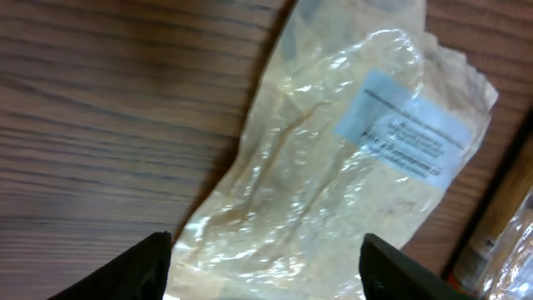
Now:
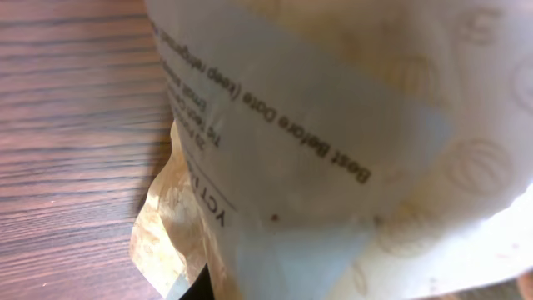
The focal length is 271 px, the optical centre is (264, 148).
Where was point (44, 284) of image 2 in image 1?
hidden
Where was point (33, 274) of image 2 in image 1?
hidden
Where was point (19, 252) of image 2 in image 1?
hidden
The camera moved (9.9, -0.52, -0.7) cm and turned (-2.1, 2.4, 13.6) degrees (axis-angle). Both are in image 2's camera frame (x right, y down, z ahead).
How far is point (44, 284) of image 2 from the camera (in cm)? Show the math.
In image 1: hidden, so can't triangulate
Estimated depth ≈ 18.6 cm
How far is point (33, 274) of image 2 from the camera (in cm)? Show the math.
In image 1: hidden, so can't triangulate
Estimated depth ≈ 18.0 cm
